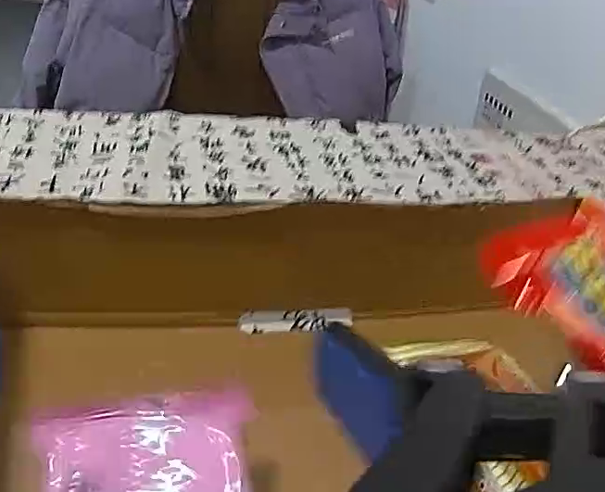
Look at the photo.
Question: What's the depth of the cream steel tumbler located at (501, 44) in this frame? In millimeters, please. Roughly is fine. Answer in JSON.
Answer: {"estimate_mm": null}

Question: how far apart the open cardboard box located at (258, 219) and point (47, 25)
In millimeters, please. Roughly is fine. Answer in JSON.
Answer: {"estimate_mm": 898}

